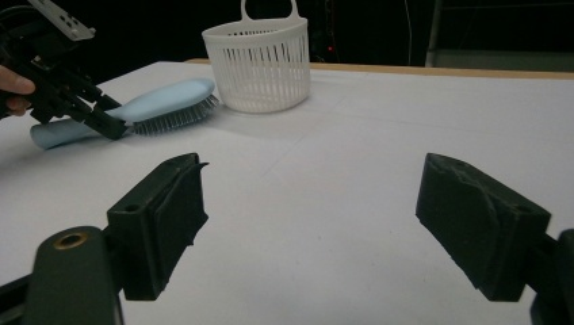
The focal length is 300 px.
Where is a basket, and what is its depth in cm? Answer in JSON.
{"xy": [257, 49], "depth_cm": 31.5}
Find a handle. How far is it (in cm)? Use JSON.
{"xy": [245, 18], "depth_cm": 40.5}
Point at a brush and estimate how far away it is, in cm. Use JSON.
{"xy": [176, 104], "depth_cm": 33.7}
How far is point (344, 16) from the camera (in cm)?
177.0
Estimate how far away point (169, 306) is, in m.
0.162
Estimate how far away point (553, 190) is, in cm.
19.9
